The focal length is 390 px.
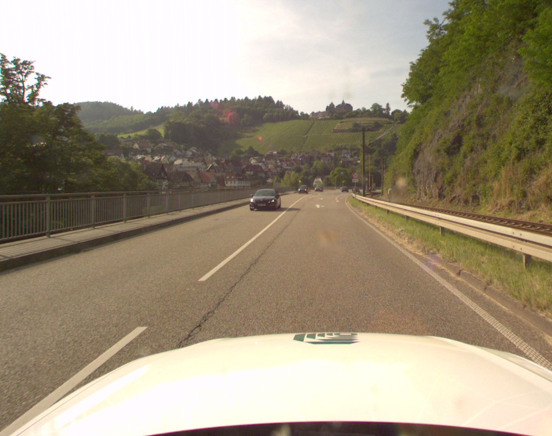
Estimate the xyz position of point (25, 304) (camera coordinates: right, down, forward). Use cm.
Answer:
(-339, 114, 594)

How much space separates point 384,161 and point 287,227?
2445 inches

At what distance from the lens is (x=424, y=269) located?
6883 mm

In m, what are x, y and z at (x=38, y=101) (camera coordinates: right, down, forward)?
(-30.83, -15.34, 54.48)

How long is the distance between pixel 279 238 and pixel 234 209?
17.0 metres

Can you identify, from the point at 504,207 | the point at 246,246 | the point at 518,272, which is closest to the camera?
the point at 518,272

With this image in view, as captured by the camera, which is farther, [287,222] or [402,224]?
[287,222]

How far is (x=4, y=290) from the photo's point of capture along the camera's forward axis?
22.3 ft

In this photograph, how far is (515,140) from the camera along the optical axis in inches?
830

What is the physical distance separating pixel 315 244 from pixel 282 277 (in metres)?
3.75

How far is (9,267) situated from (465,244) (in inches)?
359

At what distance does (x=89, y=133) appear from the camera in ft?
208

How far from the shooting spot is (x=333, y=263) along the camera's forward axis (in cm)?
772

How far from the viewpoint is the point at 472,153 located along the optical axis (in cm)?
2783

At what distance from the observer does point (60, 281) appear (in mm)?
7357

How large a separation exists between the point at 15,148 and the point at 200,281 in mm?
55735

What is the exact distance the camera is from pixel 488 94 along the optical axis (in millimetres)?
26875

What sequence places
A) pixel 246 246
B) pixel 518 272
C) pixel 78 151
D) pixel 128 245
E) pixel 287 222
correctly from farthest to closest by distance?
1. pixel 78 151
2. pixel 287 222
3. pixel 128 245
4. pixel 246 246
5. pixel 518 272

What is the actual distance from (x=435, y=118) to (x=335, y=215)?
81.3 ft

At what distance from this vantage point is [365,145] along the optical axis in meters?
37.2

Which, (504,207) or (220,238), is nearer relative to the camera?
(220,238)

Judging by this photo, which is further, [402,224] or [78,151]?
[78,151]

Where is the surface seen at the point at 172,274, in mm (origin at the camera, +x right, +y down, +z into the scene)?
(-1785, 975, 7391)
